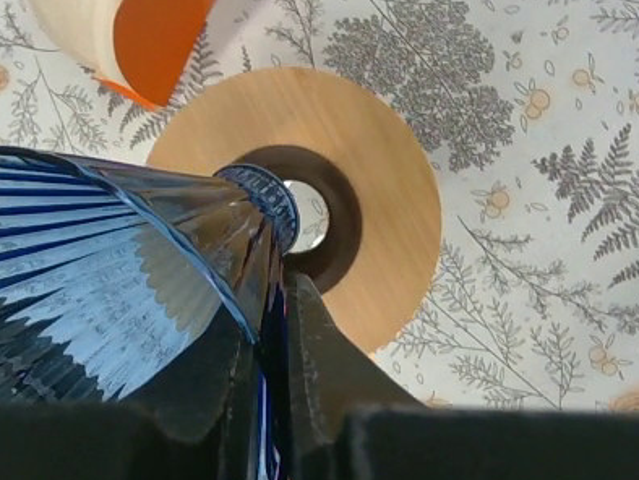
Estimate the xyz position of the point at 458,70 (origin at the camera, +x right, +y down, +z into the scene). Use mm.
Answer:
(79, -97, 365)

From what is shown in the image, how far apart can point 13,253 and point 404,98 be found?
269 millimetres

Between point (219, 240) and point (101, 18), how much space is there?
0.230 metres

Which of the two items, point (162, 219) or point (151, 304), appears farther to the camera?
point (151, 304)

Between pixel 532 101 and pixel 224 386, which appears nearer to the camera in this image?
pixel 224 386

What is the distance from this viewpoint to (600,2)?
0.349 meters

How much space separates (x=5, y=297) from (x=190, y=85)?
0.859 ft

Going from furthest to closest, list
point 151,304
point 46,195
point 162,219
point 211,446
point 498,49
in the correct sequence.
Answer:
1. point 498,49
2. point 151,304
3. point 46,195
4. point 162,219
5. point 211,446

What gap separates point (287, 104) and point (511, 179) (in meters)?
0.182

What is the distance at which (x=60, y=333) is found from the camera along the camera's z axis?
0.161 m

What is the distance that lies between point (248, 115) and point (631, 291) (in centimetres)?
25.3

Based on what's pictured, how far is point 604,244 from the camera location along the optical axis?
36.9 centimetres

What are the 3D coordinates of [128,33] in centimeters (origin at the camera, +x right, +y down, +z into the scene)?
(-9.8, -10.6, 31.6)

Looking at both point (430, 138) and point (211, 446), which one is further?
point (430, 138)

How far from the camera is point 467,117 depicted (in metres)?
0.368

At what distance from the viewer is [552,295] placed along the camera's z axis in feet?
1.238

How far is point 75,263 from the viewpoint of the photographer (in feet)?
0.522

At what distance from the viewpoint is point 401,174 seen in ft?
0.769

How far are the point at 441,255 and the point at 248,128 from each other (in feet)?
0.597

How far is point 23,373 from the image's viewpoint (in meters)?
0.156

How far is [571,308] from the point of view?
0.377m

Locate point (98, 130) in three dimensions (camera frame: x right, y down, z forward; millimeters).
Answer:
(-144, -71, 402)

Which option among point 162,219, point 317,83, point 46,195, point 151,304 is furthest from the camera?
point 317,83
